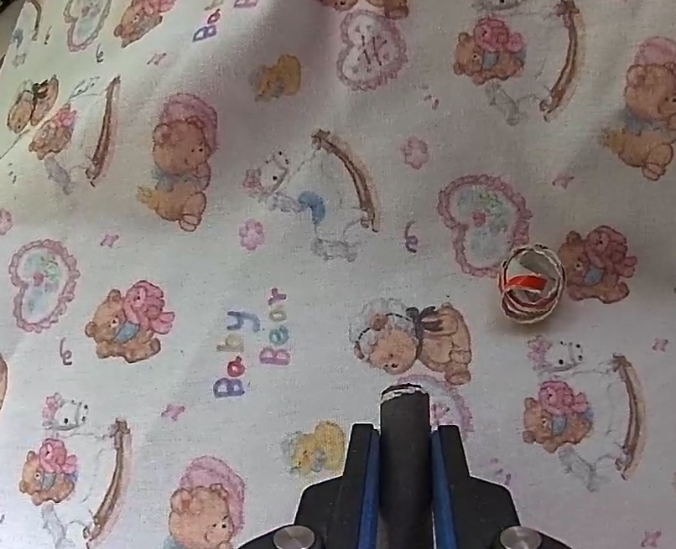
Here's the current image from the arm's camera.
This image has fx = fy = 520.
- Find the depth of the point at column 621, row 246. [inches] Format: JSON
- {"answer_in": 6.5}
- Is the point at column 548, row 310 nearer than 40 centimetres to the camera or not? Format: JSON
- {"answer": true}
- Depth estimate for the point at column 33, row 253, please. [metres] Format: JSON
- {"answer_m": 0.178}
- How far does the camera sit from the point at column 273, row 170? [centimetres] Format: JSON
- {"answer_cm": 18.1}
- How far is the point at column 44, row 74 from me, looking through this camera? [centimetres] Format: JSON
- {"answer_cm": 20.2}
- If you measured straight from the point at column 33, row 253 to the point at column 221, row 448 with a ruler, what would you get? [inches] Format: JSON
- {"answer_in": 4.3}
